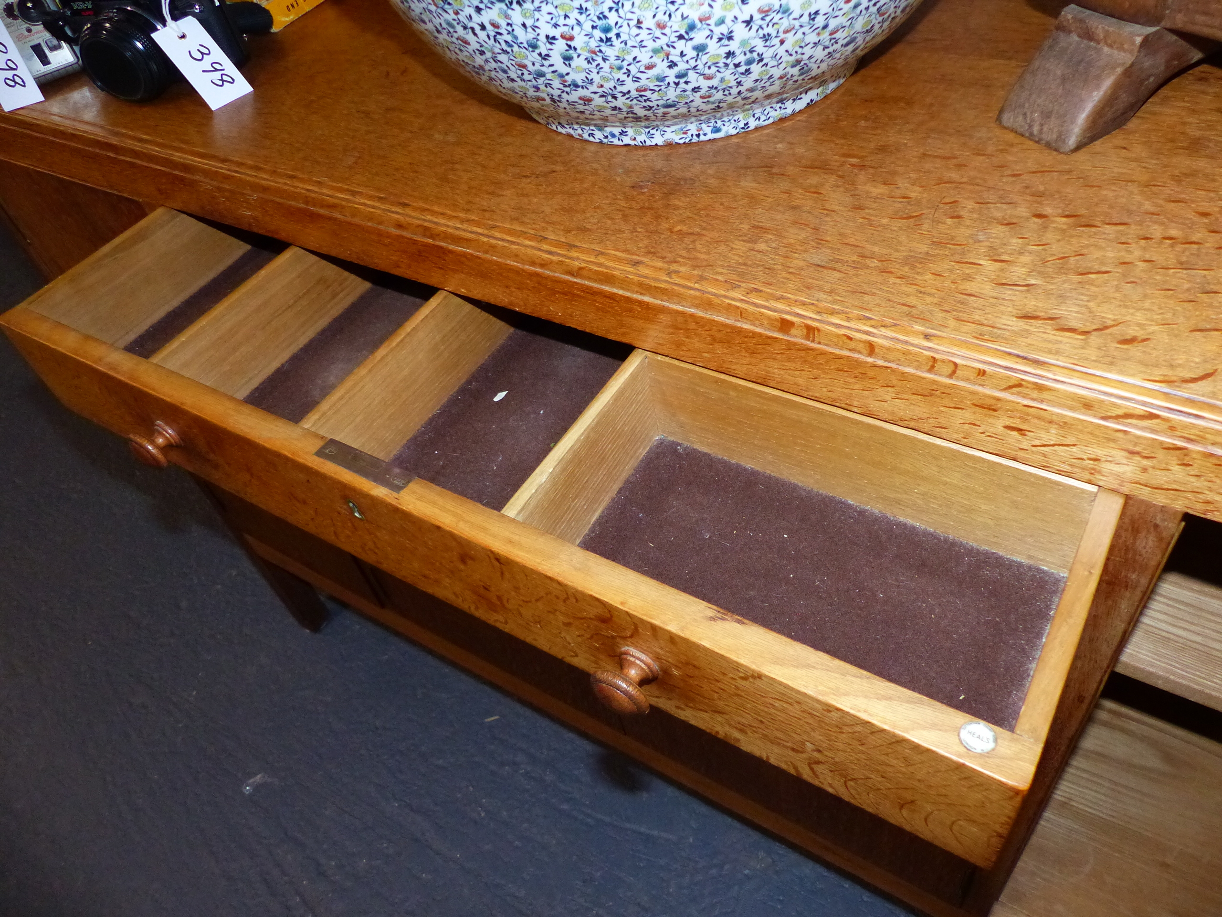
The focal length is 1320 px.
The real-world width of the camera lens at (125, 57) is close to 6.7 centimeters.
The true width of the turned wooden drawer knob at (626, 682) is 3.2 centimeters.
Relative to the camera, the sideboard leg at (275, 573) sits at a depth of 115.0 centimeters.
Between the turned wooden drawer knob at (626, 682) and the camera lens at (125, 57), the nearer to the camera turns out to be the turned wooden drawer knob.
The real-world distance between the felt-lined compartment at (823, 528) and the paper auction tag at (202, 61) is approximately 52.4 centimeters.
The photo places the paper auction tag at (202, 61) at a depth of 89.9 centimeters.
